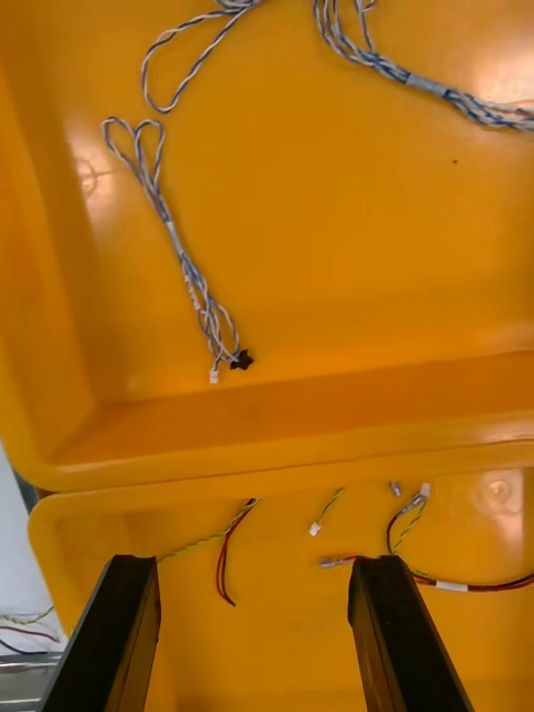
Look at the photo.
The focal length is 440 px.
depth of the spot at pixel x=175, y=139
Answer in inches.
9.1
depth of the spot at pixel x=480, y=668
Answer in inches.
13.1
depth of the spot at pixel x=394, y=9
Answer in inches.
8.2
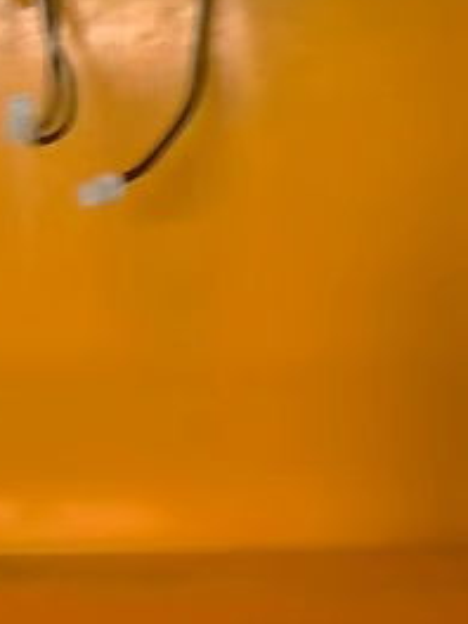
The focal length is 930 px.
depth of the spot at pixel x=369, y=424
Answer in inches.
9.6
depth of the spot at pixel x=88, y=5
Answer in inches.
9.2
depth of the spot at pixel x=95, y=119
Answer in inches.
9.3
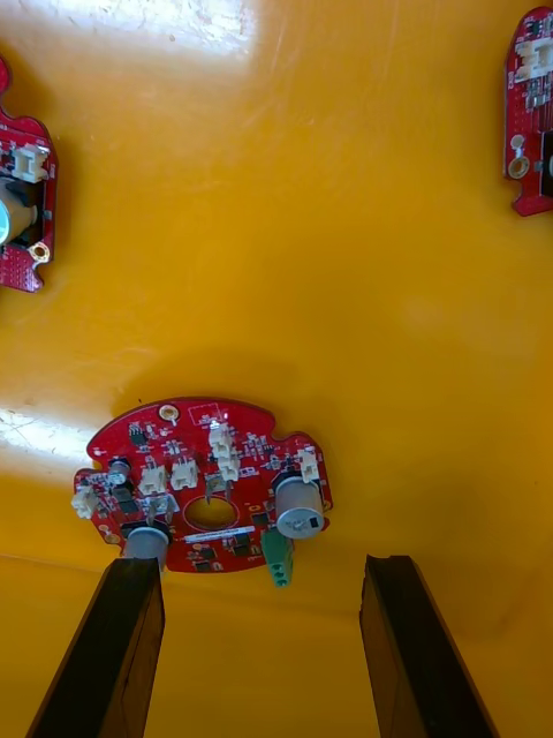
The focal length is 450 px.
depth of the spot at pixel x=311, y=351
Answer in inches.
6.1
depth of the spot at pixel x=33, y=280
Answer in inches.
5.5
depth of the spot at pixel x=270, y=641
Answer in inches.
7.5
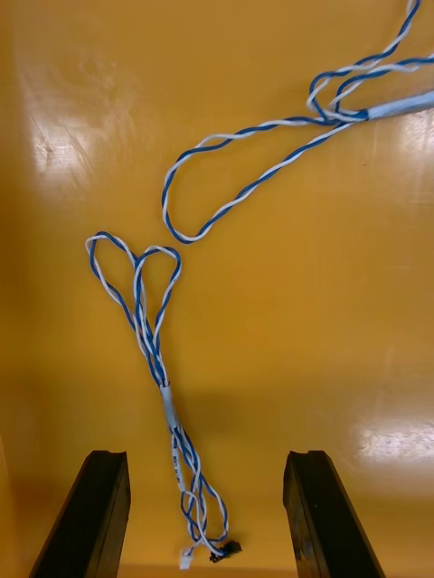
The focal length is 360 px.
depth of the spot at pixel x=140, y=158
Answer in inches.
4.6
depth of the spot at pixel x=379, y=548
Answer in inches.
6.4
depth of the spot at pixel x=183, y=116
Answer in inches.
4.4
